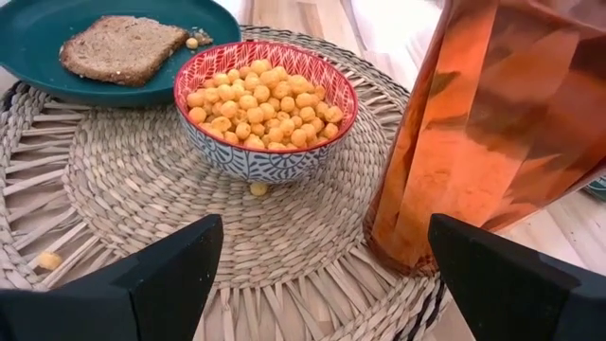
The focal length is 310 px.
Input: Suppose the image is a map with north at the bottom. Is the toast @ x=119, y=47 north of the orange cup @ x=492, y=142?
Output: no
Input: If this image were rotated 180 degrees, which side of the gripper would the orange cup @ x=492, y=142 be on, right or left?
Output: left
Input: Answer false or true: the orange cup @ x=492, y=142 is to the left of the toast @ x=119, y=47.
Output: false
Input: If you index the photo as a matrix with rows counted from the top, does the orange cup @ x=492, y=142 sit in an earlier row than the toast @ x=119, y=47?
Output: no
Input: Is the sign of range_to(the orange cup @ x=492, y=142) minus range_to(the toast @ x=119, y=47) negative or positive?
Output: negative
Input: Seen from the wrist camera, should the robot steer its gripper right or left to retreat from the toast @ x=119, y=47?
Output: right
